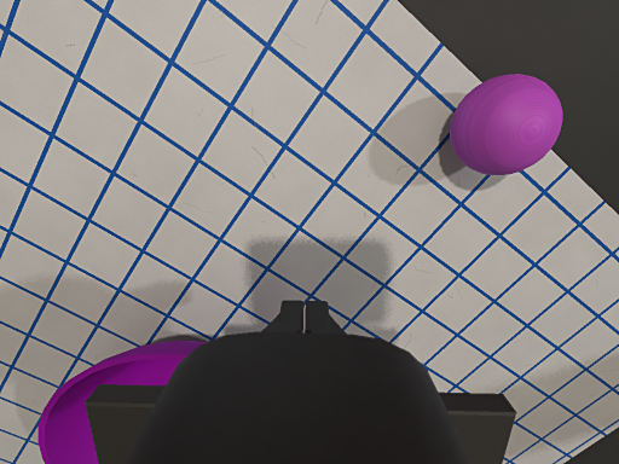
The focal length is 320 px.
Question: Which way to the ball located at 505,125 from the tool tip, left or right?
Answer: right

Question: Please state the horizontal and vertical adjustment that aligns the gripper's axis with the spot at pixel 557,450. Use millimetres.
Answer: right: 188 / down: 165

Question: Distance and direction, both horizontal and vertical, from the gripper's aim to the spot at pixel 180,23 (millimetres)?
Answer: left: 52 / up: 106

Question: Estimate how much forward motion is left before the fingertips draw even with the spot at pixel 364,126. Use millimetres. Just the number.
Answer: 58

